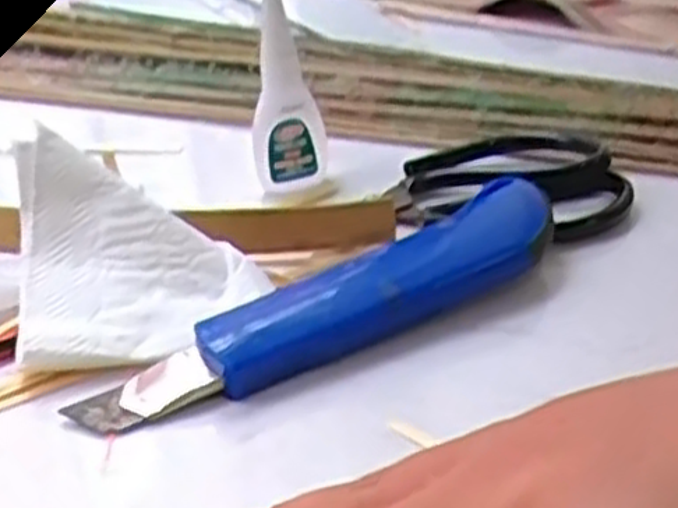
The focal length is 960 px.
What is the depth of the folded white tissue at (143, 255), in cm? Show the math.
Endpoints: (20, 286), (274, 286)
Real size ≈ 8.3 cm
Apparent size = 274 − 20 = 254 px
Depth = focal length × real size / apparent size = 960 × 8.3 / 254 = 31.4 cm
